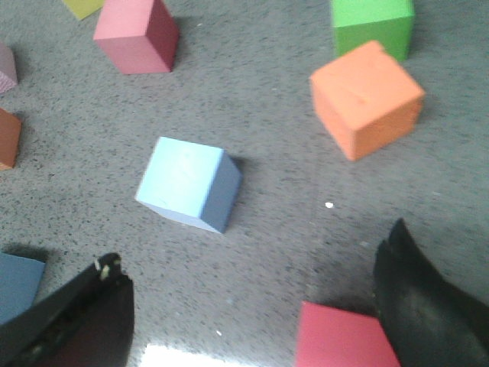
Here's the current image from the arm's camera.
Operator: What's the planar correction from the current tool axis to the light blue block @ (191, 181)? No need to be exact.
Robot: Move 4 centimetres left and 4 centimetres down.
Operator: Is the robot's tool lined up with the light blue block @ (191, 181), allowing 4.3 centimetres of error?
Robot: no
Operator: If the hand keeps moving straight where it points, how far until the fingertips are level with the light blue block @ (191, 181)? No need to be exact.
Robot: 18 centimetres or so.
